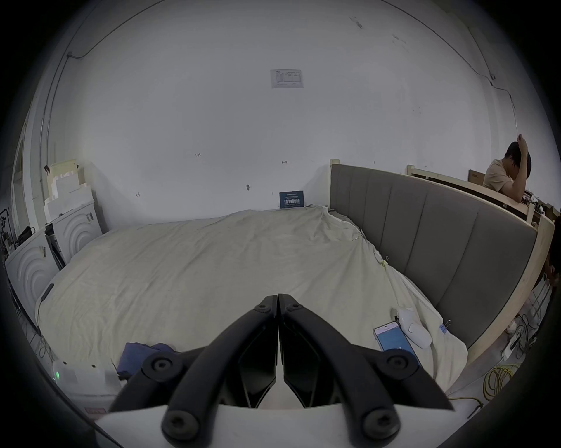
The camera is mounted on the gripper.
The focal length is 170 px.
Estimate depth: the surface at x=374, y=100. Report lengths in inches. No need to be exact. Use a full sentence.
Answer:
Looking through the camera, the surface at x=374, y=100 is about 37 in away.
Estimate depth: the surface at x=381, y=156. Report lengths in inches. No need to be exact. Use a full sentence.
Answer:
Looking through the camera, the surface at x=381, y=156 is about 45 in away.
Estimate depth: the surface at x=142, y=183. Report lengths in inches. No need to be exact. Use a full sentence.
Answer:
Looking through the camera, the surface at x=142, y=183 is about 40 in away.
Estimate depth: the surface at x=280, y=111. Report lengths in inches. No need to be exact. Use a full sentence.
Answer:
Looking through the camera, the surface at x=280, y=111 is about 38 in away.
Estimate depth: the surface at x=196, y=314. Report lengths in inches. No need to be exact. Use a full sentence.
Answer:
Looking through the camera, the surface at x=196, y=314 is about 15 in away.
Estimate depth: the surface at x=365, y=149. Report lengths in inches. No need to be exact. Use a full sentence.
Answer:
Looking through the camera, the surface at x=365, y=149 is about 44 in away.
